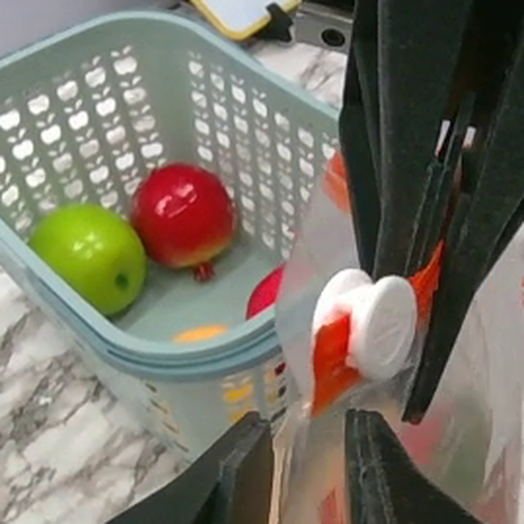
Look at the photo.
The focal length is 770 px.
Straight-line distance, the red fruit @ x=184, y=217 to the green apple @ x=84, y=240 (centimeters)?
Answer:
7.1
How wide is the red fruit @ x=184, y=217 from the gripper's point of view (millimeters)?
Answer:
75
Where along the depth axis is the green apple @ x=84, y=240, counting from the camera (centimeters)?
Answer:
51.1
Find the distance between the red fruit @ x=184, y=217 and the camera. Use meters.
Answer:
0.544
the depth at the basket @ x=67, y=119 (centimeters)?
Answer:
51.8
